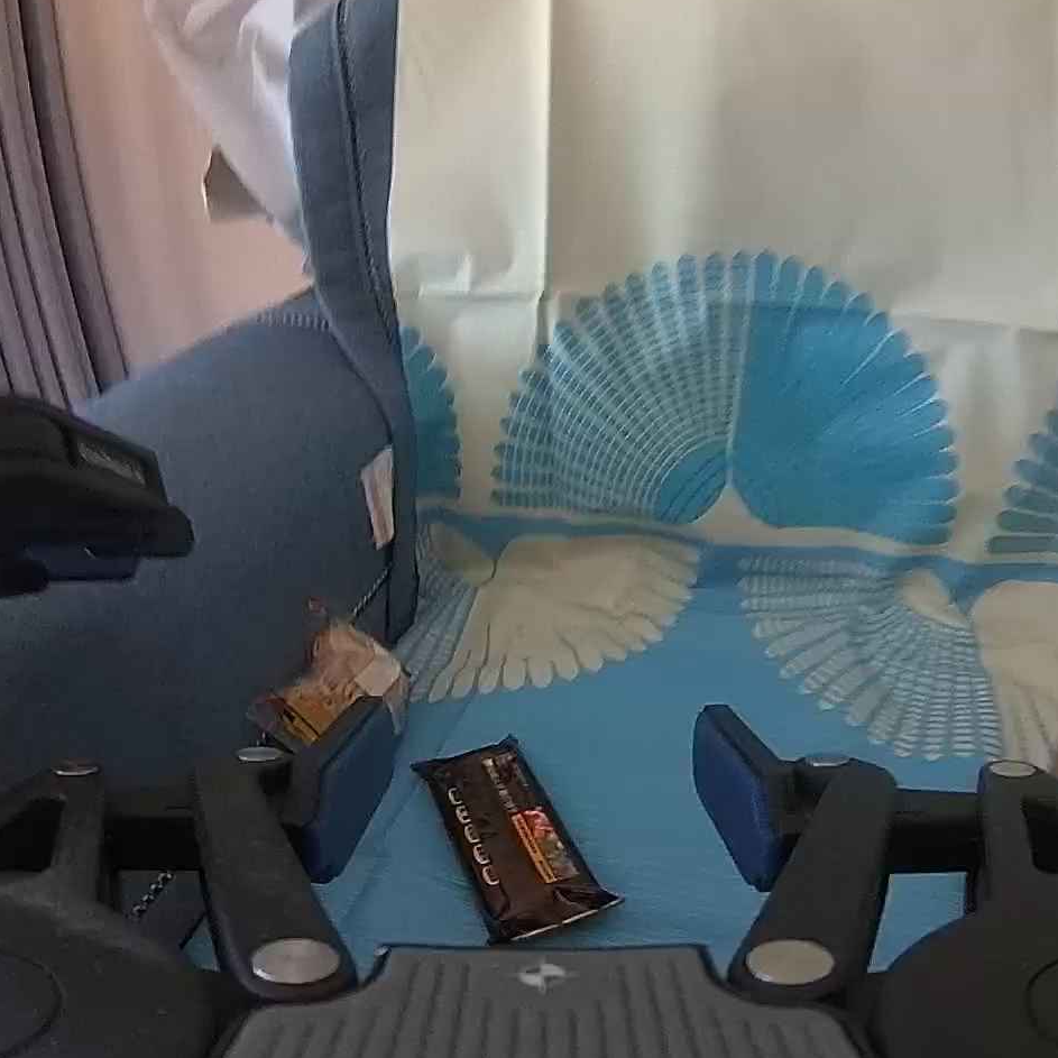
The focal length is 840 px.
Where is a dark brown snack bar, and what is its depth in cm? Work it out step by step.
Position in the image: (517, 847)
Endpoints: (458, 861), (558, 816)
Span in pixels = √((558 - 458)² + (861 - 816)²) = 110 px
Actual span ≈ 4.7 cm
Depth = focal length × actual span / span in pixels = 840 × 4.7 / 110 = 35.9 cm
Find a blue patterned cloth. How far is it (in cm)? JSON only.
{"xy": [780, 691], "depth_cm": 42.2}
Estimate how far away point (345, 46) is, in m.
0.452
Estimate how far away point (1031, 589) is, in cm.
44.7
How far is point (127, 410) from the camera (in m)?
0.408
